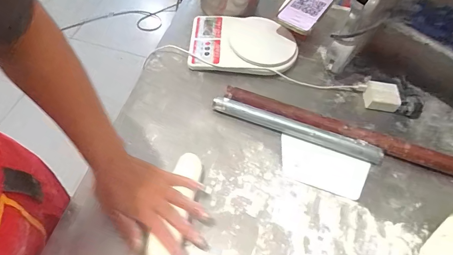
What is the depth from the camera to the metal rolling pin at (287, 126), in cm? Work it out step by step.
Edges: (213, 100), (382, 157)
True size across the view ≈ 31.2 cm
Apparent size = √((382 − 213)² + (157 − 100)²) = 178 px
Focal length ≈ 320 px
Distance = focal length × true size / apparent size = 320 × 31.2 / 178 = 56.1 cm
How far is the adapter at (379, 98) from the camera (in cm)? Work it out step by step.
Edges: (362, 96), (400, 96)
True size across the view ≈ 7.3 cm
Apparent size = 400 − 362 = 38 px
Distance = focal length × true size / apparent size = 320 × 7.3 / 38 = 61.5 cm
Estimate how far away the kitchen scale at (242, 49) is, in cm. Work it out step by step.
Edges: (189, 41), (298, 49)
True size across the view ≈ 22.7 cm
Apparent size = √((298 − 189)² + (49 − 41)²) = 109 px
Distance = focal length × true size / apparent size = 320 × 22.7 / 109 = 66.6 cm
